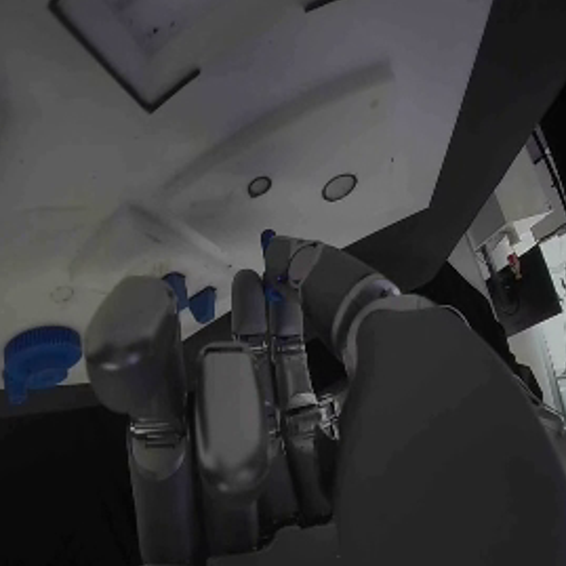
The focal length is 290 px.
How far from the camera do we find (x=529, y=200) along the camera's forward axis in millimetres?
1195

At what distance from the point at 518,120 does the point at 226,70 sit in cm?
20.7

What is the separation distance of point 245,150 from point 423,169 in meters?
0.137

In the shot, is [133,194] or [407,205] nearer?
[133,194]

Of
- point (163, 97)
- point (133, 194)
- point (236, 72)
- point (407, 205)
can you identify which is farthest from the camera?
point (407, 205)

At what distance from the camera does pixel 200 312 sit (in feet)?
0.681

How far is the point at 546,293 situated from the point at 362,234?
1623 millimetres

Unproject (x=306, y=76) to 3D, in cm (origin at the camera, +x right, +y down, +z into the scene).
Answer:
(0.6, -6.5, 10.4)

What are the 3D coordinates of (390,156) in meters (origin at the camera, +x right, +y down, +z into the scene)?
(0.062, -0.064, 0.162)

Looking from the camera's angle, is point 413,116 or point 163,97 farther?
point 413,116

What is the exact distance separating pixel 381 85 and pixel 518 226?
5.511ft

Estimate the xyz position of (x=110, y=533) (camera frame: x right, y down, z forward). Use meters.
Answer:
(-0.432, 0.424, 0.501)

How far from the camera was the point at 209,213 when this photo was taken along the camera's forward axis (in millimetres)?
149

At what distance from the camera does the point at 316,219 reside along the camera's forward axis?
19.5 cm

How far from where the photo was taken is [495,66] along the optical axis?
0.113 m

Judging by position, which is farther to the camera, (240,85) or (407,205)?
(407,205)

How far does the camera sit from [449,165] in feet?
0.640

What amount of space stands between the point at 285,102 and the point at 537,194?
185.9cm

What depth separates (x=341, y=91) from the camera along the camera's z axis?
111 mm

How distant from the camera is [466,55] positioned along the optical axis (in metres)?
0.107

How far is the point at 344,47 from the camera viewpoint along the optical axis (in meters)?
0.095

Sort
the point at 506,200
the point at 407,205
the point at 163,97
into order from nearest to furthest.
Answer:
the point at 163,97
the point at 407,205
the point at 506,200

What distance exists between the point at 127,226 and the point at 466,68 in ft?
0.579
